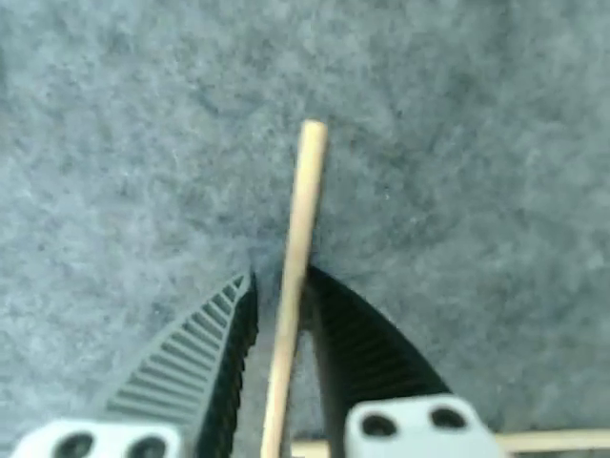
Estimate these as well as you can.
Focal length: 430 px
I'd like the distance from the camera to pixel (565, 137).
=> Approximately 10.7cm.
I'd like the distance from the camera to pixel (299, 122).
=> Approximately 10.7cm.
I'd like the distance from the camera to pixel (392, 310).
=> Approximately 12.5cm.
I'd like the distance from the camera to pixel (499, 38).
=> Approximately 9.9cm.
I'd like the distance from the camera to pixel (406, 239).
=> Approximately 11.7cm.
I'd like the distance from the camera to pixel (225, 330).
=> Approximately 10.1cm.
